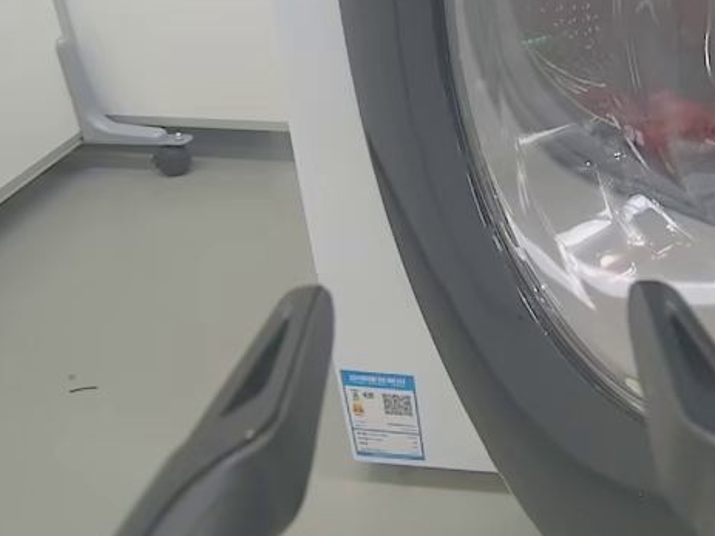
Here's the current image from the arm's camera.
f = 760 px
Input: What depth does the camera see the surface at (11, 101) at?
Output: 1102 mm
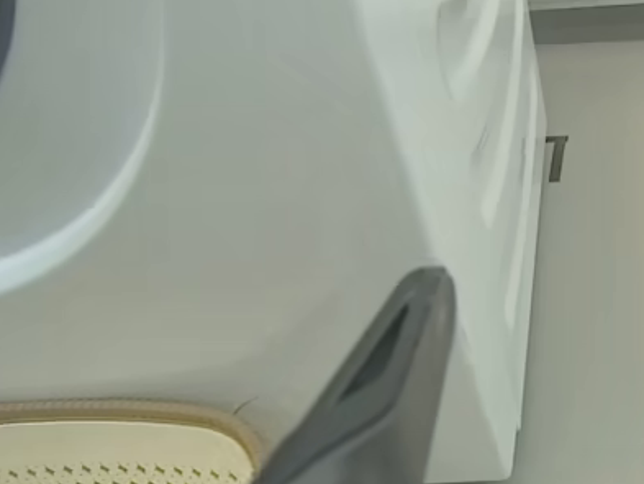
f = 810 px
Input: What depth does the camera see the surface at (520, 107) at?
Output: 644 mm
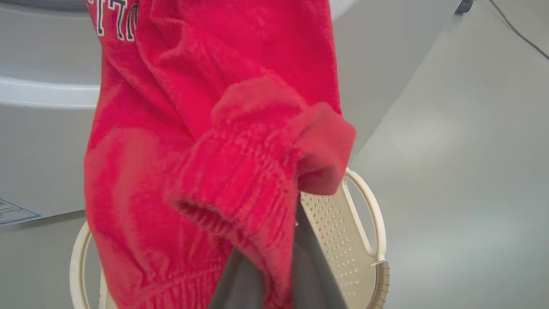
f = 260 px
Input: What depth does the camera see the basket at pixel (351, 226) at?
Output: 278 mm
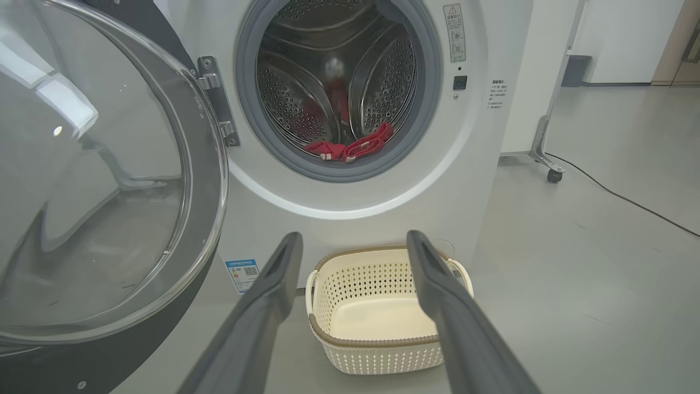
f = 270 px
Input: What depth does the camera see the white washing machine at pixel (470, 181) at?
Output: 498 mm
